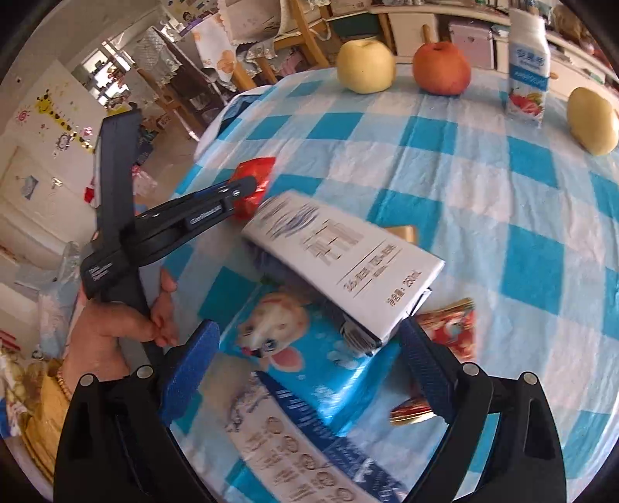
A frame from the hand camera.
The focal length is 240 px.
Operator: What's the z-distance of the spot at (149, 289) from the camera?
[A] 0.152 metres
[B] 0.511 metres
[C] 0.279 metres
Robot: [A]
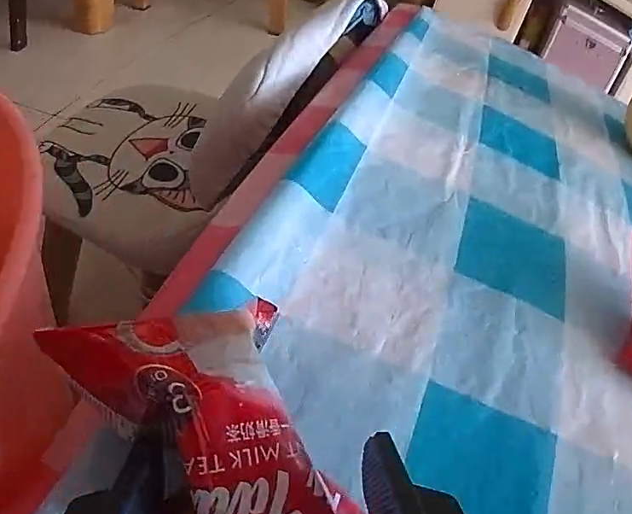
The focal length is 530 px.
Operator: What's the z-distance of the spot at (495, 321) from the camera?
[A] 0.906 metres
[B] 0.095 metres
[C] 0.428 metres
[D] 0.202 metres
Robot: [D]
